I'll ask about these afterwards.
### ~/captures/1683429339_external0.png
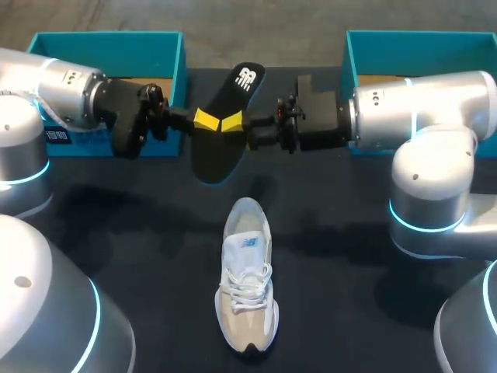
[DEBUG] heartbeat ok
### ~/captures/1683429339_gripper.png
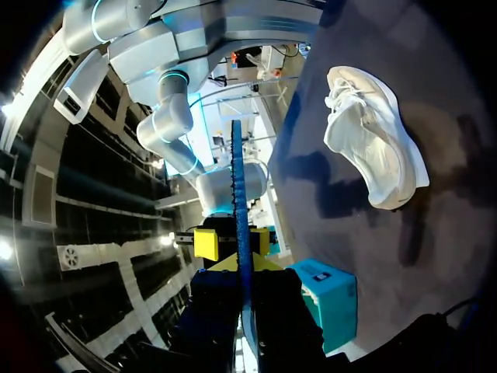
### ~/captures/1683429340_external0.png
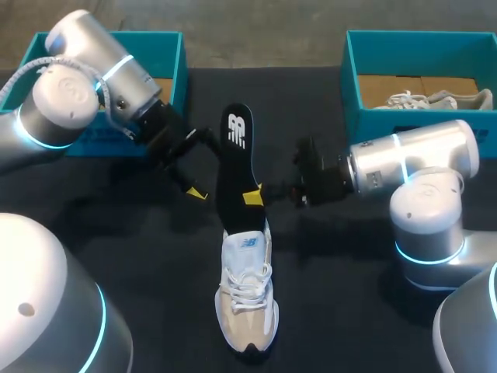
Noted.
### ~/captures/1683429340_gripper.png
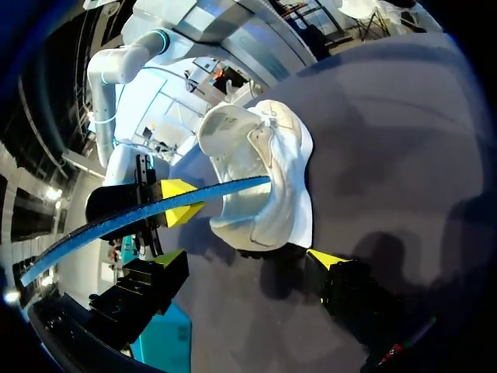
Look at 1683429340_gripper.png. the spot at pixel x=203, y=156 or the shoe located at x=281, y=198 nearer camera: shoe located at x=281, y=198
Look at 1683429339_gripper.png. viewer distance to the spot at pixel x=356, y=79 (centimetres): 18.5
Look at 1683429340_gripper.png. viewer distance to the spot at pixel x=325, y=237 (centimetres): 18.5
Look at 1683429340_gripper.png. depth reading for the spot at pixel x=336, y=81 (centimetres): 24.7
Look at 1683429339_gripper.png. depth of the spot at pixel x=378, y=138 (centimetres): 21.2
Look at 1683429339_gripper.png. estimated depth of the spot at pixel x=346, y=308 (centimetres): 34.0
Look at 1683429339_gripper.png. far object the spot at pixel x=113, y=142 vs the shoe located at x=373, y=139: spot at pixel x=113, y=142
